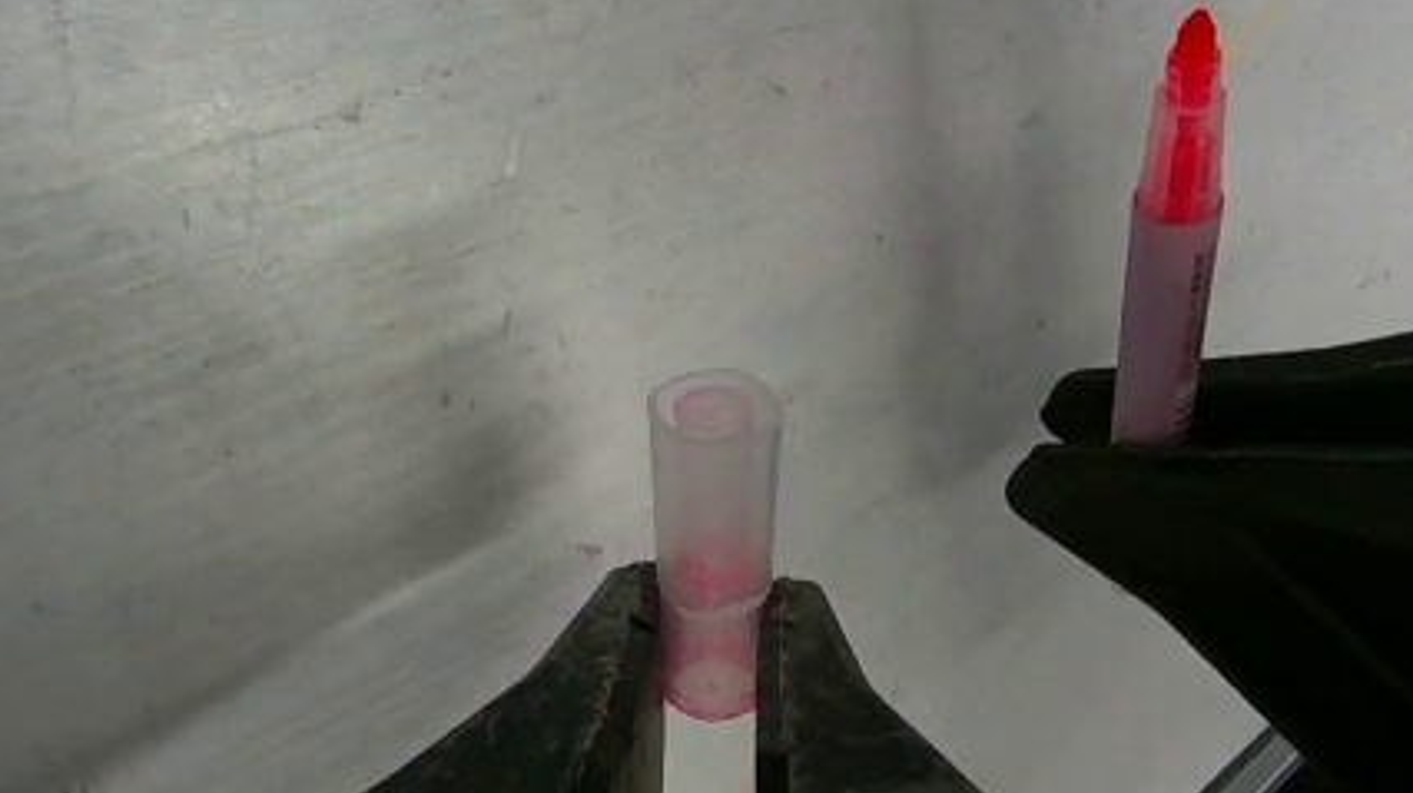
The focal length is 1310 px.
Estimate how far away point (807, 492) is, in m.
0.202
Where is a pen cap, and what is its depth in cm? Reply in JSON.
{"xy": [714, 416], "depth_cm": 13.2}
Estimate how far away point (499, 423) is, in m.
0.154
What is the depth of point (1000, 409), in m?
0.231
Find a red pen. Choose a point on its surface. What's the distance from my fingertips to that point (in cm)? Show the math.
Where the fingertips would meet: pixel (721, 607), depth ≈ 14.9 cm
Red pen: pixel (1179, 180), depth ≈ 15.3 cm
Ahead = object depth − fingertip depth = 15.3 − 14.9 = 0.4 cm
Right of the fingertips ≈ 5.4 cm
Down from the fingertips ≈ -5.0 cm
Distance = √(ahead² + right² + down²) = √(0.4² + 5.4² + (-5.0)²) = 7.4 cm
